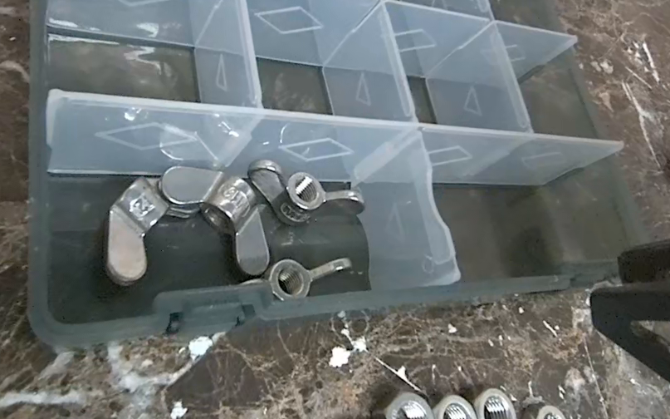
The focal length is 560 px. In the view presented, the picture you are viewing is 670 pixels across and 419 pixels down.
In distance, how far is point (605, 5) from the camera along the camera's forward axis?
50.4 cm

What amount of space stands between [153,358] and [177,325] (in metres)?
0.041

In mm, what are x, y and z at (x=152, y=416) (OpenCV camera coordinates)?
(-67, 69, 202)

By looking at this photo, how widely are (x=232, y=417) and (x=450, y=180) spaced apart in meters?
0.167

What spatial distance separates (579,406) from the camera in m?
0.317

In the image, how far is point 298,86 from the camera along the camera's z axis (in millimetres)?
288

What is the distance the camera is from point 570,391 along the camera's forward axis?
0.317 m

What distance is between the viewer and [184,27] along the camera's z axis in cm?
24.4

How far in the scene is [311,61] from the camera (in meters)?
0.292

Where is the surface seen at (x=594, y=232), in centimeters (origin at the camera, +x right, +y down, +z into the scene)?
(14.4, 1.0, 33.5)

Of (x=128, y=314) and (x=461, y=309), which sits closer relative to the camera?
(x=128, y=314)

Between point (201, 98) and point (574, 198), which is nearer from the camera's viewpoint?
point (201, 98)

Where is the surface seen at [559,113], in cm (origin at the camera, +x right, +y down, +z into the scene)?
(13.2, -5.5, 34.9)

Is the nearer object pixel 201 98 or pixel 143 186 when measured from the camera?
pixel 143 186

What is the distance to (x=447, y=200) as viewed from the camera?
0.317m

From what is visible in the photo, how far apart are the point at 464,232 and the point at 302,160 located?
0.381ft

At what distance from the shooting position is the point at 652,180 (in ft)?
1.433

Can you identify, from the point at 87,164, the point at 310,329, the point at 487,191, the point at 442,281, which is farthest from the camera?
the point at 487,191

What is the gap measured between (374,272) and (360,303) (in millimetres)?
56

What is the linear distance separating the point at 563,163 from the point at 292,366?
0.614 feet

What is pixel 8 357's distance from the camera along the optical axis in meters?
0.184

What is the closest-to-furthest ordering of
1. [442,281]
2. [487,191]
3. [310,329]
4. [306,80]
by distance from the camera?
1. [442,281]
2. [310,329]
3. [306,80]
4. [487,191]

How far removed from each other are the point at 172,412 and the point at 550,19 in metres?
0.298
